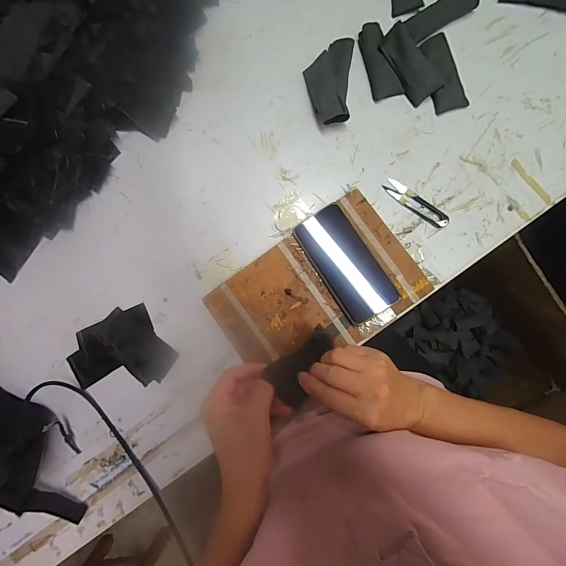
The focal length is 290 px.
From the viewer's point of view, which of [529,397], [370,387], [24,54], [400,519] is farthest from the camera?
[529,397]

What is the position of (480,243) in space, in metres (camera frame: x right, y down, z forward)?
(0.274, -0.055, 0.402)

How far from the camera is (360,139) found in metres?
0.428

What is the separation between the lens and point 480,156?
1.348 feet

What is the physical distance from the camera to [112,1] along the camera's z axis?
0.431 metres

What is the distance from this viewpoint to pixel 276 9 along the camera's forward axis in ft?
1.499

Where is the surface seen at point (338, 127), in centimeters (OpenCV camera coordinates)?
(8.3, -23.1, 43.1)

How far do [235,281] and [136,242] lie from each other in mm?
173

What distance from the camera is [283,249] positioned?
0.413 metres

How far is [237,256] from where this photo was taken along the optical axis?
430 millimetres

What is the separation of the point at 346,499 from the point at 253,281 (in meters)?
0.268

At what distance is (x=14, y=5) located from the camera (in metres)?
0.410

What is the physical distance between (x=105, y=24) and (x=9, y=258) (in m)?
0.390

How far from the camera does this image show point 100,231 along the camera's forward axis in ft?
1.486

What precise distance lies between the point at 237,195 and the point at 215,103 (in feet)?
0.509

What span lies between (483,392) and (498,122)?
32.33 inches

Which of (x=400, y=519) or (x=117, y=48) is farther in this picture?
(x=117, y=48)

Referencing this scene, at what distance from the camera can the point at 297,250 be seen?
0.412 meters

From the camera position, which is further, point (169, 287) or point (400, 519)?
point (169, 287)

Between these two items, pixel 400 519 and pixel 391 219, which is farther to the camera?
pixel 391 219

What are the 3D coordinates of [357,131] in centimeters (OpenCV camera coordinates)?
(11.0, -22.4, 42.9)

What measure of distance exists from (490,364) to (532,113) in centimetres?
79.4

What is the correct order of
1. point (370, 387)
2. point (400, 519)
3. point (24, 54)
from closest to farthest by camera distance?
point (400, 519) → point (370, 387) → point (24, 54)
